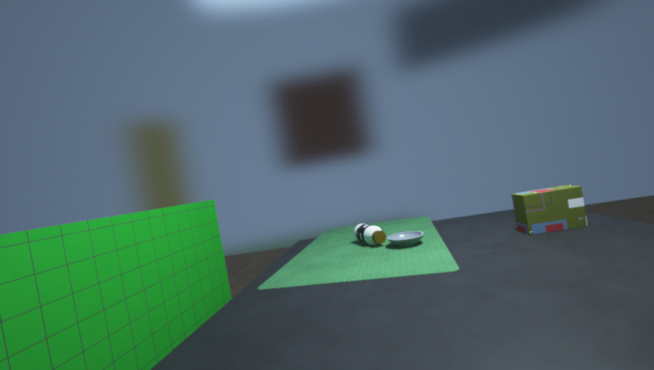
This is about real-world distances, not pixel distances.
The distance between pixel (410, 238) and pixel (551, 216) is 27 cm.
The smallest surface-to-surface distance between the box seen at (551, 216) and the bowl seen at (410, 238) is 19 cm.
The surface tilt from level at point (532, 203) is 90°.
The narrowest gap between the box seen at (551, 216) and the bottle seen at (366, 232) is 27 cm.
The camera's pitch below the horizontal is 1°.
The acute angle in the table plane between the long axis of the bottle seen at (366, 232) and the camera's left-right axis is 72°.
